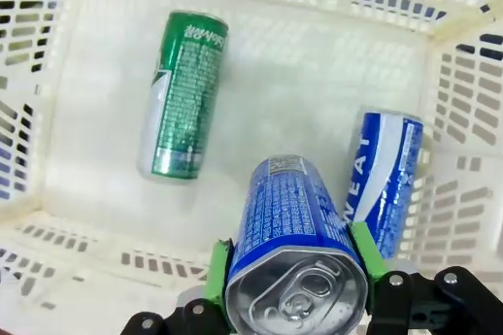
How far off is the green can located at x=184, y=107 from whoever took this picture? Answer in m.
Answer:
0.258 m
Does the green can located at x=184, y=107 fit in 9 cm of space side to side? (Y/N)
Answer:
Y
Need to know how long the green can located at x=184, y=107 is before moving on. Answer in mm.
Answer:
126 mm
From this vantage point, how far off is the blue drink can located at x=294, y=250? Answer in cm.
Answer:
10.0 cm
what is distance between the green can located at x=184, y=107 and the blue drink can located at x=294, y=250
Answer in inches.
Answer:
7.2 in
